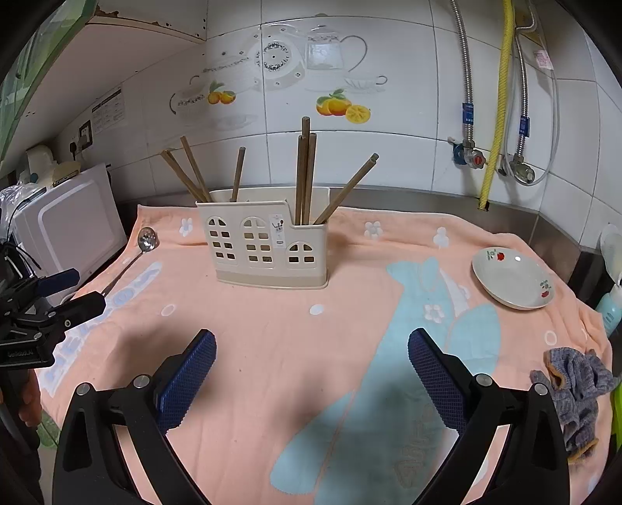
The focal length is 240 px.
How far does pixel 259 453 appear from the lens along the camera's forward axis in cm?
16.7

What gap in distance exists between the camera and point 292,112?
0.382m

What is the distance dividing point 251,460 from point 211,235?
1.003 ft

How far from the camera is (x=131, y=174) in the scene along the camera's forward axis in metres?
0.490

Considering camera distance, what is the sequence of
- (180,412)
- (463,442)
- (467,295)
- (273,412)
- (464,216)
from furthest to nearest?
(464,216)
(467,295)
(273,412)
(180,412)
(463,442)

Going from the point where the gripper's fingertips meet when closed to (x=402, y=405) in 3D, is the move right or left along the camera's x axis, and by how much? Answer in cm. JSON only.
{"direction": "right", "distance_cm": 9.4}

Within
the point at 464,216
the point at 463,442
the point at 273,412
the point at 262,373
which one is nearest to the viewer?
the point at 463,442

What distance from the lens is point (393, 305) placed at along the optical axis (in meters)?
0.329

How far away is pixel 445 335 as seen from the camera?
272mm

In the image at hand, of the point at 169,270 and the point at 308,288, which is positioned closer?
the point at 308,288

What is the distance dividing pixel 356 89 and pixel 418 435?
50.8cm

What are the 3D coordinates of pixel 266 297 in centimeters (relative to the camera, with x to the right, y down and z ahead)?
(-6.6, 5.0, 35.6)

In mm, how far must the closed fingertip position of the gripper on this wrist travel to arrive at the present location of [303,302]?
216

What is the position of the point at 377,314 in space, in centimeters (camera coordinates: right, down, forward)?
(9.3, 6.9, 31.8)

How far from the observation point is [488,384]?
5.9cm

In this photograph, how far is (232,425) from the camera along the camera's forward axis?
0.191 metres

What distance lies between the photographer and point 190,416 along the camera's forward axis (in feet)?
0.632

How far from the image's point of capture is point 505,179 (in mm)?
363

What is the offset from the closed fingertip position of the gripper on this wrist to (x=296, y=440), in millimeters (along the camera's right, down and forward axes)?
(-14, 129, 51)

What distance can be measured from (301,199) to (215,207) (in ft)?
0.416

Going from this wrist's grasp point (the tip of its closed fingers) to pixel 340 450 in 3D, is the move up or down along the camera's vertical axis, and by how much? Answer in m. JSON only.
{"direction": "down", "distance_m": 0.134}

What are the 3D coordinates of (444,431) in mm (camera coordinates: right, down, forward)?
(134, 167, 168)

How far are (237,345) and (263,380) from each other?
0.063 metres

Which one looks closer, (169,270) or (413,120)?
(413,120)

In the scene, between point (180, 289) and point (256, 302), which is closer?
point (256, 302)

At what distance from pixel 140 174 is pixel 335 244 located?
1.771ft

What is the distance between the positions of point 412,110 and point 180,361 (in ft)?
1.568
